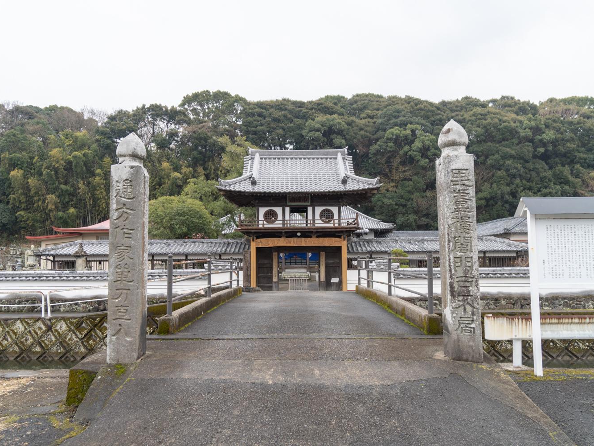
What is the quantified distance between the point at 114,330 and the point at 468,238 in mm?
3703

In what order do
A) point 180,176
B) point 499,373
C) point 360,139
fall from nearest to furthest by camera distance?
1. point 499,373
2. point 180,176
3. point 360,139

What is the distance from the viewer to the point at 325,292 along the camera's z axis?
1056 centimetres

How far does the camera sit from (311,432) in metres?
2.38

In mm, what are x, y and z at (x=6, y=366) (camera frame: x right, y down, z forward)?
(-6553, 3236, 7604)

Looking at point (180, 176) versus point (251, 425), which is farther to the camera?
point (180, 176)

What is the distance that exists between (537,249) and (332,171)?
15.0m

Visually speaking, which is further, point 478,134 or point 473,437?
point 478,134

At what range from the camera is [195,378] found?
3.10m

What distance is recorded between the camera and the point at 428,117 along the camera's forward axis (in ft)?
121

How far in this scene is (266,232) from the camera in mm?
15818

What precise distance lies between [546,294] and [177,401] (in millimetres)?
11063

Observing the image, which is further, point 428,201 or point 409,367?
point 428,201

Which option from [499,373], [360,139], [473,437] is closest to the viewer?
[473,437]

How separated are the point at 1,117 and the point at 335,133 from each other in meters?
37.5

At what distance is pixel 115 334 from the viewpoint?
11.1 ft

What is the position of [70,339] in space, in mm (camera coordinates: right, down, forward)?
(-5305, 2714, 7900)

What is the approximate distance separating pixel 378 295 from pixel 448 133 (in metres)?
4.76

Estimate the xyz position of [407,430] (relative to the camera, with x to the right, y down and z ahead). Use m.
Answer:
(0.79, 1.48, 2.41)

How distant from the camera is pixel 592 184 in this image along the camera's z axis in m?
29.4

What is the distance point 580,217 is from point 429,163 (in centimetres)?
3129

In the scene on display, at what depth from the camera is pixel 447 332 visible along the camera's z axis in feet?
11.6

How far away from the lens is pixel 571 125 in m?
33.4
